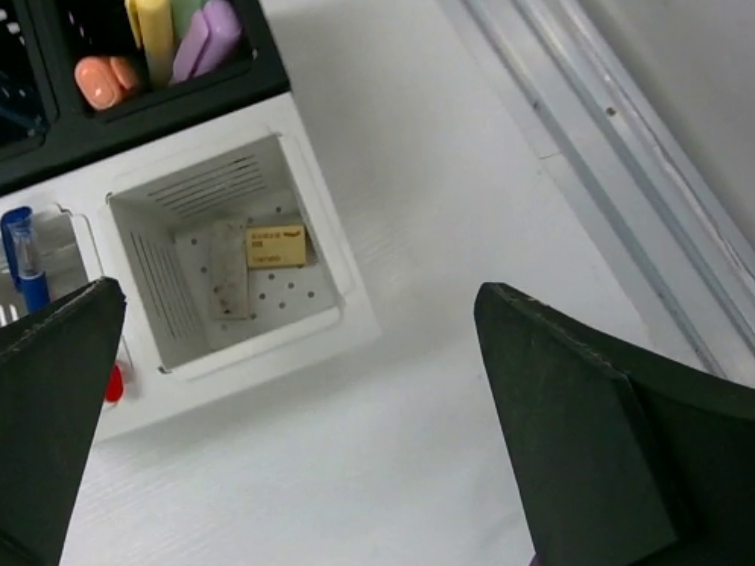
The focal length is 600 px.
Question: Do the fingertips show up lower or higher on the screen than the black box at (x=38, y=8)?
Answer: lower

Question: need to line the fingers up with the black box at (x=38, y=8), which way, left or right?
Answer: left

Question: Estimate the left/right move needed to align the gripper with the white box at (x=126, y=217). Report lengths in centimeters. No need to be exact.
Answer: 7cm left

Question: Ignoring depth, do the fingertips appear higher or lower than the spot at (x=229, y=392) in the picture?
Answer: higher

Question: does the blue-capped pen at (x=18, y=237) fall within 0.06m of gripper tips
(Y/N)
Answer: N

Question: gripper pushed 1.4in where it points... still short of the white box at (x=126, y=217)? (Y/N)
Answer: Y

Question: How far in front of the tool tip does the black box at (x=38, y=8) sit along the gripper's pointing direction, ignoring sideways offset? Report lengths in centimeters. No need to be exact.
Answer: 15cm

